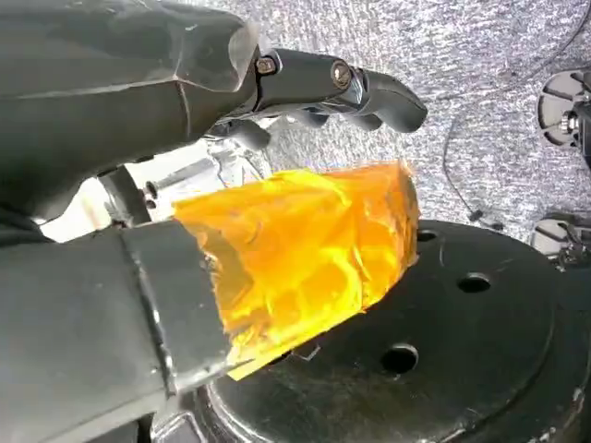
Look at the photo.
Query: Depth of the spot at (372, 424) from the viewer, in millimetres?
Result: 82
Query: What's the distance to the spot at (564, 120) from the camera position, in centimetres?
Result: 45.8
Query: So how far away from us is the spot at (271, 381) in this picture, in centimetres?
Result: 9.9
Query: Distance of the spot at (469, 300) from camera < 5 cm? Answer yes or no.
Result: No
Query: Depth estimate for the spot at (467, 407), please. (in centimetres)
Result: 8.0
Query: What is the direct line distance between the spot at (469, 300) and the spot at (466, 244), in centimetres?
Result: 2.9
